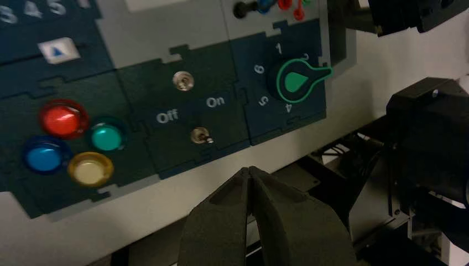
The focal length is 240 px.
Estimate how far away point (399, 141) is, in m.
0.309
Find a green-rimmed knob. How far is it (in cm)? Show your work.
Pixel: (295, 77)
Endpoints: (292, 103), (304, 60)
Apparent size = √((304 − 292)² + (103 − 60)²) = 45 px
Actual size ≈ 4.1 cm
Distance from the camera = focal length × actual size / apparent size = 240 × 4.1 / 45 = 21.9 cm
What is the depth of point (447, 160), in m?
0.266
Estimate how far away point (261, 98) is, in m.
0.245
